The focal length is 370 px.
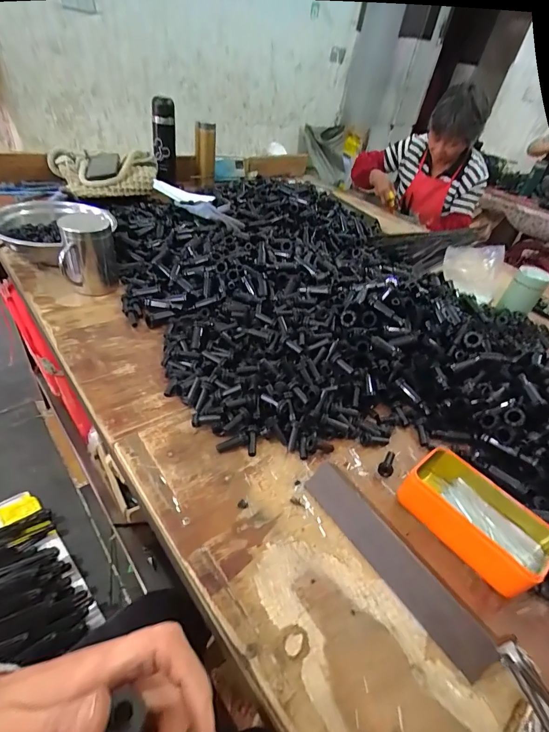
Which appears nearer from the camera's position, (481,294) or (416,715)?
(416,715)

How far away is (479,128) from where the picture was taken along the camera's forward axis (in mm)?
1183

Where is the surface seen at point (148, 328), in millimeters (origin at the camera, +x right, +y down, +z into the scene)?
(-208, -62, 604)

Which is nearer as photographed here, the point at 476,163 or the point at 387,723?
the point at 387,723

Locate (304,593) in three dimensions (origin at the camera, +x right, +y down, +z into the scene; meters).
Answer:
(0.028, 0.213, 0.344)

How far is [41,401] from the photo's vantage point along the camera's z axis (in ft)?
4.322

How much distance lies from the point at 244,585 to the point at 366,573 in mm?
121

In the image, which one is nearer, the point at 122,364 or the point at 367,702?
the point at 367,702

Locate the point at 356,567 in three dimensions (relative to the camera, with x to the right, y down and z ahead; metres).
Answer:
(0.082, 0.202, 0.368)

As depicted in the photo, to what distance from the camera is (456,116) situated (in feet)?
3.871

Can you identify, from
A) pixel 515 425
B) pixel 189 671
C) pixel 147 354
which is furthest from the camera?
pixel 147 354

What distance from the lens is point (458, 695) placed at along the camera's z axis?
0.301 meters

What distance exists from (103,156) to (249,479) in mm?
969

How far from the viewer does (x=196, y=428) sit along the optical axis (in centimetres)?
46.5

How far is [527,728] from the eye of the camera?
274mm

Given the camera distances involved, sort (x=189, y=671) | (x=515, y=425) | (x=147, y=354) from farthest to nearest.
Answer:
(x=147, y=354)
(x=515, y=425)
(x=189, y=671)

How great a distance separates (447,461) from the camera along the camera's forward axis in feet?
1.439

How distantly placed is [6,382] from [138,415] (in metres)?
1.208

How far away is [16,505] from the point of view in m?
1.043

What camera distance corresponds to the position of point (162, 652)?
18.4cm

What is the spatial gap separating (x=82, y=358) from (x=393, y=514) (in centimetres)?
45.9

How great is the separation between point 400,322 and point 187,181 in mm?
942
